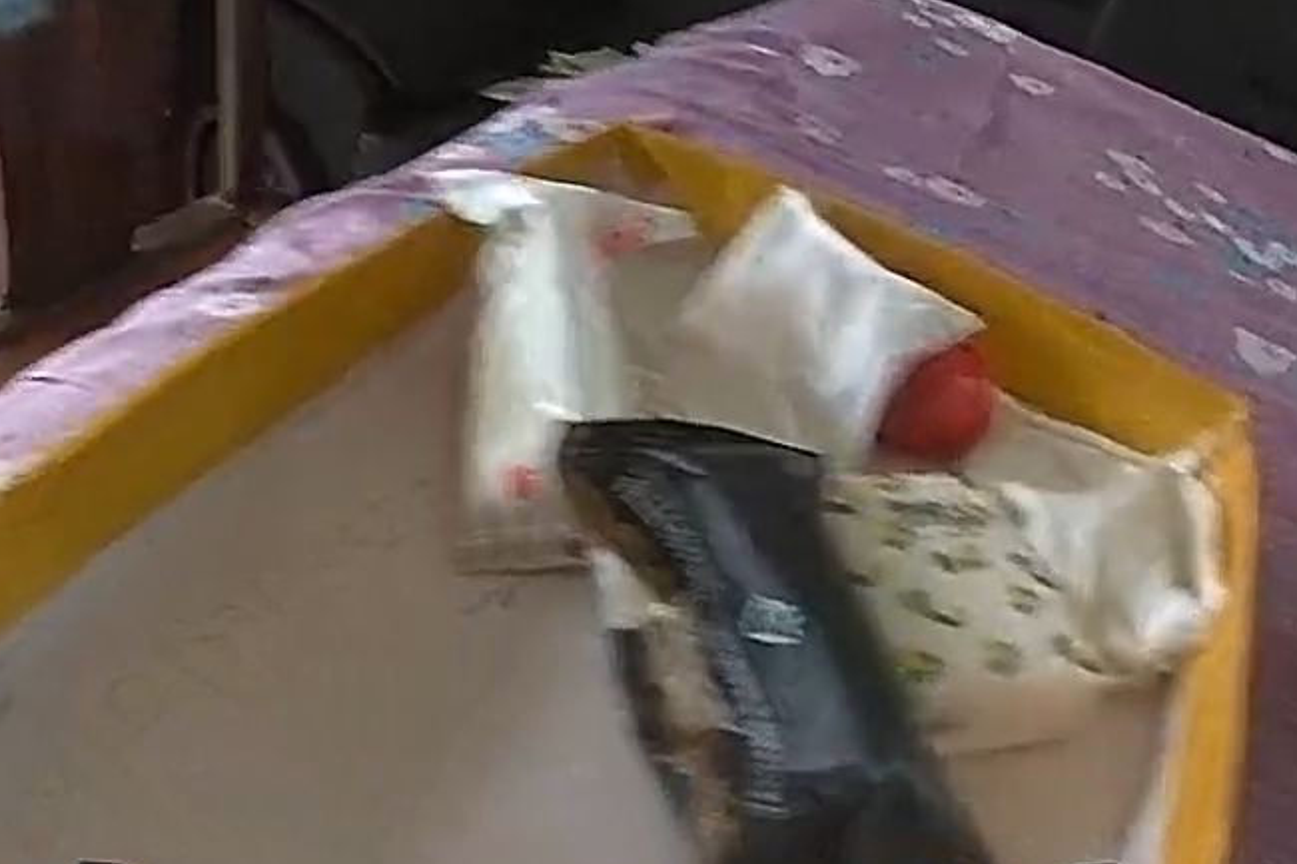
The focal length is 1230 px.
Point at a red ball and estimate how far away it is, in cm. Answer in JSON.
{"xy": [944, 400], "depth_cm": 33.7}
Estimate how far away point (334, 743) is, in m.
0.24
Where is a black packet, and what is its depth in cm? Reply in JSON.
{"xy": [811, 797], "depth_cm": 21.1}
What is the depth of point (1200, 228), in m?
0.57
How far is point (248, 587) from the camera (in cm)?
25.8
